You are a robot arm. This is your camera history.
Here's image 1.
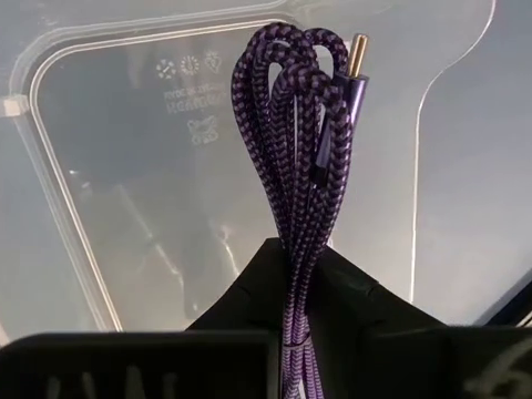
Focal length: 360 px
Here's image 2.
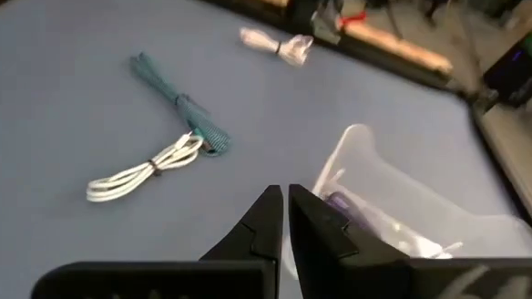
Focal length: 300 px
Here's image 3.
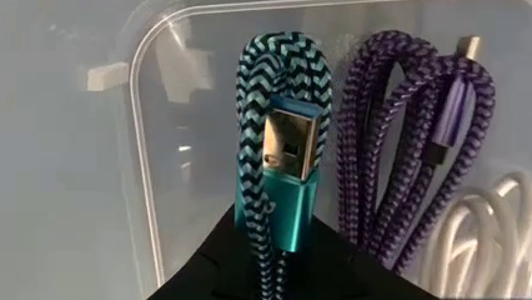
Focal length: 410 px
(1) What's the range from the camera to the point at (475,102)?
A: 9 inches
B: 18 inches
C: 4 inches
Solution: C
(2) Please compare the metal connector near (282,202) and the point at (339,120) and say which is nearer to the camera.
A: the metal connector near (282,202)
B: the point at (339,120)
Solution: A
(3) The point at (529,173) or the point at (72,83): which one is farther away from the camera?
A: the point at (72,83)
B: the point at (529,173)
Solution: B
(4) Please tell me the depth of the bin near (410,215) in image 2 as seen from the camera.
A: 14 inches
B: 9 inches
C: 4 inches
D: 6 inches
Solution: A
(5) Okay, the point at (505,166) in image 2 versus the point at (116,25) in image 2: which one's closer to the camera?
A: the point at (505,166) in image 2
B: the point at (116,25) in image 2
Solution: B
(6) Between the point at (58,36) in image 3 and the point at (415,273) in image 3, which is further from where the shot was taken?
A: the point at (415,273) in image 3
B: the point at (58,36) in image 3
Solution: A
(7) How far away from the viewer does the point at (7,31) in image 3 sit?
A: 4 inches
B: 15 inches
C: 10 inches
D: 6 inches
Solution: A
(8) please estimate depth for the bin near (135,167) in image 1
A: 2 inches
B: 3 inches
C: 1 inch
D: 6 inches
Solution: D
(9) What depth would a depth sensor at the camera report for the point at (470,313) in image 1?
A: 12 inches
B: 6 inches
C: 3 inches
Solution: A
